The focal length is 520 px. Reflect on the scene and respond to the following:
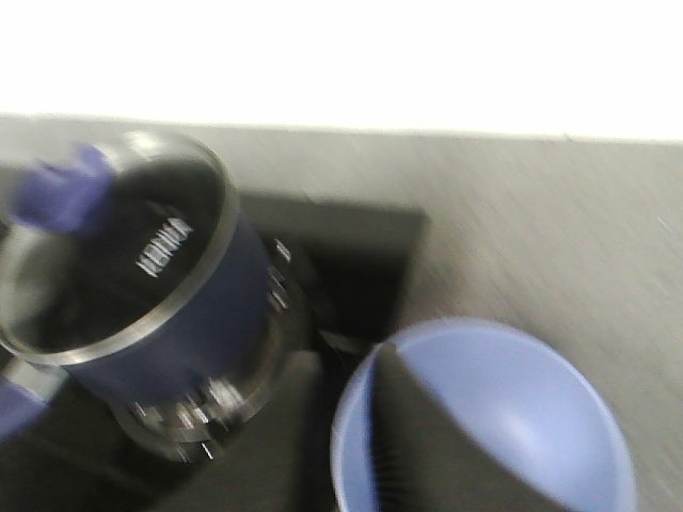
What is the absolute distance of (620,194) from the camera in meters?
0.432

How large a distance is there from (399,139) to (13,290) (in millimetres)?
367

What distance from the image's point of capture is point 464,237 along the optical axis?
0.449m

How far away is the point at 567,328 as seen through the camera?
0.377 m

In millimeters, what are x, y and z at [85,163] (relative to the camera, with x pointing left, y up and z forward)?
(148, 46, 301)

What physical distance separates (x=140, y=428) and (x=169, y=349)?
0.141m

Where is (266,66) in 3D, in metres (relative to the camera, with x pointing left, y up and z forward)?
(0.083, 0.186, 0.545)

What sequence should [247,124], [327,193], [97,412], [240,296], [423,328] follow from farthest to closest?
[247,124] → [327,193] → [97,412] → [423,328] → [240,296]

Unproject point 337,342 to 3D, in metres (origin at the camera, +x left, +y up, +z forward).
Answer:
(0.006, -0.078, 0.413)

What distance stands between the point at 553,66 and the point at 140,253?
35.7 cm

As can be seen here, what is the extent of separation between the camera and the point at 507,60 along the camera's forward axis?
0.448 meters

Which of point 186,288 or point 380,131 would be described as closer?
point 186,288

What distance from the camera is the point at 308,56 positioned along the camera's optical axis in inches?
20.28

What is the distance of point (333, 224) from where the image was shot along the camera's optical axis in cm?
48.9

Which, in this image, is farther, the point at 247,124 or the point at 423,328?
the point at 247,124

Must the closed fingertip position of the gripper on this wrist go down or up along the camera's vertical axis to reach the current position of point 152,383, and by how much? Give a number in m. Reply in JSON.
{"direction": "down", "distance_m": 0.051}

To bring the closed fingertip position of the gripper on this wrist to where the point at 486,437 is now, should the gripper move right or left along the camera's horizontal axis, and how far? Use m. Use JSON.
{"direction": "right", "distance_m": 0.089}

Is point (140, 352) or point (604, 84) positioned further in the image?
point (604, 84)

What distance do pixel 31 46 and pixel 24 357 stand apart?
51.3 centimetres

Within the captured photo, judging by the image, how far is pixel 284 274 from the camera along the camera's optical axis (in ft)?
1.350

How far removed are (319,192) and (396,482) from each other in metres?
0.459

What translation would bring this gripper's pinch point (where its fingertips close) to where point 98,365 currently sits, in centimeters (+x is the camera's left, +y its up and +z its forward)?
(13.3, -3.3, 16.6)

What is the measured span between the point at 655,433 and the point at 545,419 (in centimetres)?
6.7

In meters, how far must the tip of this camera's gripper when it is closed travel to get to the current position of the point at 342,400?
0.280

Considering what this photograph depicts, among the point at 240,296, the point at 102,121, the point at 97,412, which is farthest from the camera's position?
the point at 102,121

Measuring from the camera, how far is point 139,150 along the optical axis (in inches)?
14.62

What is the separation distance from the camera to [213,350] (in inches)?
12.93
